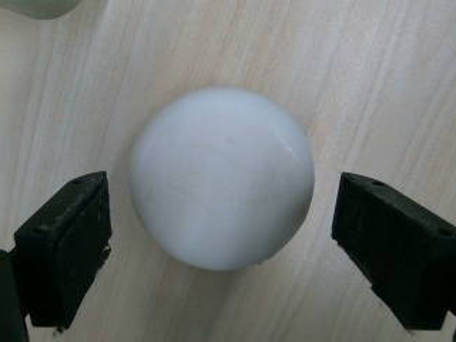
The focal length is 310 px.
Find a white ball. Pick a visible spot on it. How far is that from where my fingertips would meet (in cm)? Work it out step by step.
Where the fingertips would meet: pixel (221, 191), depth ≈ 11.4 cm
White ball: pixel (223, 173), depth ≈ 10.1 cm
Forward = object depth − fingertip depth = 10.1 − 11.4 = -1.3 cm
Right of the fingertips ≈ -0.1 cm
Down from the fingertips ≈ -0.7 cm
Distance = √(forward² + right² + down²) = √((-1.3)² + (-0.1)² + (-0.7)²) = 1.5 cm
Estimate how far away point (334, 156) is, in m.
0.135
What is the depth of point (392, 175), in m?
0.136
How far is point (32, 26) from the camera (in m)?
0.132
